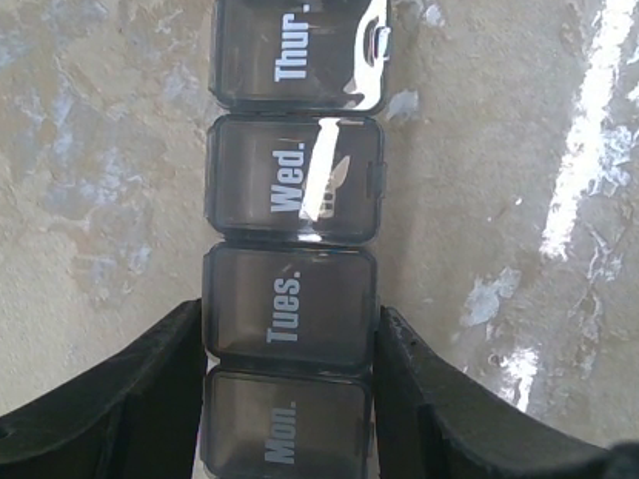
- How far is the strip at 297,48 from where the picture was taken? Tell me briefly.
- Somewhere near 126 millimeters.
- Give me the range from the camera to the spot at 193,188. Tell me briefly.
- Close to 179 millimeters.
- How long would a straight line from the spot at 453,284 to the strip at 297,48 be? Tell me briefly.
- Roughly 81 millimeters.
- Out of the spot at 453,284 and the spot at 48,427, which one is the farther away? Answer in a sentence.
- That's the spot at 453,284.
- How far off is the spot at 137,142 from whoever took this picture? Answer in a sentence.
- I'd say 181 millimeters.
- What is the direct line distance between the spot at 137,142 and the spot at 575,130? Tell me briefly.
- 126 millimeters or so.
- depth of the spot at 575,130
Tell me briefly.
- 161 millimeters from the camera.
